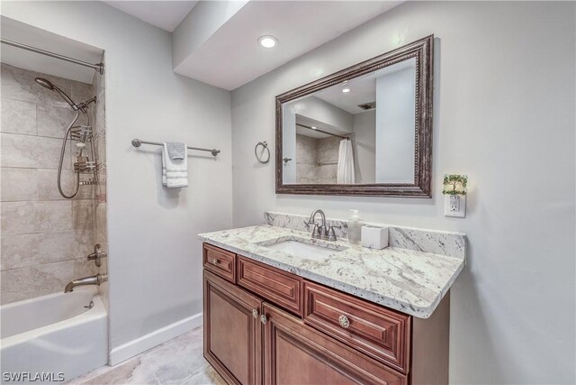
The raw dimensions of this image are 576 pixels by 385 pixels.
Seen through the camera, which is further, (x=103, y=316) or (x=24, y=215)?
(x=24, y=215)

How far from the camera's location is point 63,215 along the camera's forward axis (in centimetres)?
211

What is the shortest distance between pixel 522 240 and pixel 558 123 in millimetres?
446

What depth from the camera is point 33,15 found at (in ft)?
4.40

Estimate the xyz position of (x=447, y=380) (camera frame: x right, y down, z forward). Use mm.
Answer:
(732, 857, 1062)

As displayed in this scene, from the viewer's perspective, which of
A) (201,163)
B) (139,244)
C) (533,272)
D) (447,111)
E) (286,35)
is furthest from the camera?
(201,163)

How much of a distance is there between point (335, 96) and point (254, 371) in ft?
5.23

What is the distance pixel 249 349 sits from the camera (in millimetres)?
1157

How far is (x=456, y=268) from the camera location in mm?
927

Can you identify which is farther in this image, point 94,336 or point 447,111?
point 94,336

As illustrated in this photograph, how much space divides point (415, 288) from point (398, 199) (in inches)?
23.7

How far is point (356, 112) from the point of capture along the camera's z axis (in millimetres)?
1382

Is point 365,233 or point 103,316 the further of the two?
point 103,316

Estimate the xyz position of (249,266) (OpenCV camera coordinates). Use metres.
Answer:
(-0.19, 0.37, 1.16)

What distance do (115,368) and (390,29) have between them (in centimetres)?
271

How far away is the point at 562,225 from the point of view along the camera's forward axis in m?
0.84

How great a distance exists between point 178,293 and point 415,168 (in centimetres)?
200

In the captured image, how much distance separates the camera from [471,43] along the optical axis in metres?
1.02

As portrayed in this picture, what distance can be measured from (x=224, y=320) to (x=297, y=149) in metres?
1.20

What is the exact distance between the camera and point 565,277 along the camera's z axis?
83cm

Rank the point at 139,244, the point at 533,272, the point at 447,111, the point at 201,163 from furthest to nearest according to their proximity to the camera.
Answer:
the point at 201,163, the point at 139,244, the point at 447,111, the point at 533,272

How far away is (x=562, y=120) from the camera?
0.83m

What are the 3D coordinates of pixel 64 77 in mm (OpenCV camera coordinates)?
(-2022, -1034, 2098)
